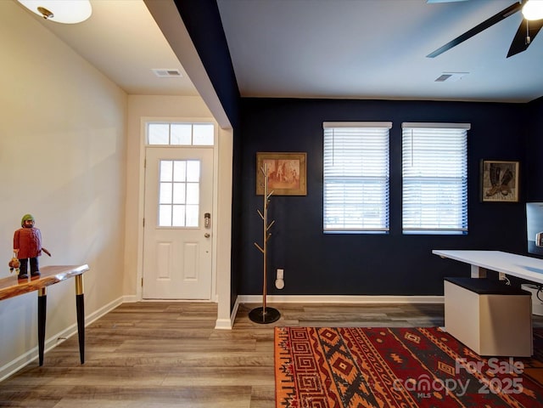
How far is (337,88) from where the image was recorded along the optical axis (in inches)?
111

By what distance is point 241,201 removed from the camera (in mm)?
3002

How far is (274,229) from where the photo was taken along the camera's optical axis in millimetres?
3023

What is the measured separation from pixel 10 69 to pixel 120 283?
93.6 inches

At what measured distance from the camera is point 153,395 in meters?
1.53

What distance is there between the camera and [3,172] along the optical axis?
5.45 ft

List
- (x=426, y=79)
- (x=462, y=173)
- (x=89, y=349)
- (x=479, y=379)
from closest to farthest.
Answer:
1. (x=479, y=379)
2. (x=89, y=349)
3. (x=426, y=79)
4. (x=462, y=173)

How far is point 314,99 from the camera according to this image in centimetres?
307

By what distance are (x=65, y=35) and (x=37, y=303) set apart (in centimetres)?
231

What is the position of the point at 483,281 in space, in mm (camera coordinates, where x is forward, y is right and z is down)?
(2145, 1994, 731)

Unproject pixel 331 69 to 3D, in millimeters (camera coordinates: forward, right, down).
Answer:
(2414, 634, -1426)

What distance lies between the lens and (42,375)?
169 cm

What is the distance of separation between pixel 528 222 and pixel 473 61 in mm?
1610

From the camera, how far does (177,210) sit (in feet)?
9.96

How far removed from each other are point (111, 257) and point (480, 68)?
15.2 feet

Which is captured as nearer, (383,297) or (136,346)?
(136,346)

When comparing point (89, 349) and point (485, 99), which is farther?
point (485, 99)

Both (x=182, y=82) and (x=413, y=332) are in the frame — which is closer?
(x=413, y=332)

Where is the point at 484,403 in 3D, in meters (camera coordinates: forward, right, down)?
(1.45, 1.36, 1.27)

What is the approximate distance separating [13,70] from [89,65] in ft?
2.77

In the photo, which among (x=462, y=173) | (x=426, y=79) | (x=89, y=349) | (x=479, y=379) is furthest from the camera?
(x=462, y=173)

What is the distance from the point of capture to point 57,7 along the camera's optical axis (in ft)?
4.71

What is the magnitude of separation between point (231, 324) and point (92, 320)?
1532 millimetres
